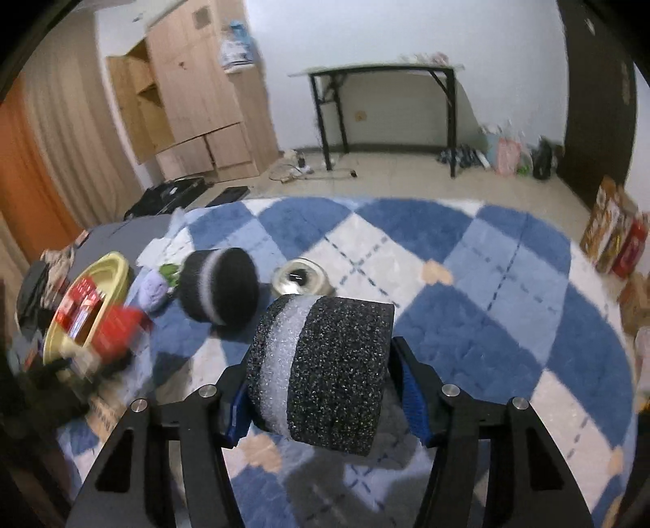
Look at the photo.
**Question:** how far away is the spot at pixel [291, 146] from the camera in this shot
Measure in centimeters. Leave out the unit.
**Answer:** 206.9

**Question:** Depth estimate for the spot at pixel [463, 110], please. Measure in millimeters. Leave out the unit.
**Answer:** 1437

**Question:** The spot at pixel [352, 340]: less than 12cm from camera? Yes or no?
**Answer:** Yes

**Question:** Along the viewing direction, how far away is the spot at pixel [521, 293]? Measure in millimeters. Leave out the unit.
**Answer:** 181

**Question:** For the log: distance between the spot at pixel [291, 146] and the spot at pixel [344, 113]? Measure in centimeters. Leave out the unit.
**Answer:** 57.5

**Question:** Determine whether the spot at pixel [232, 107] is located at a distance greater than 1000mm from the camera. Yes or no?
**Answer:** Yes

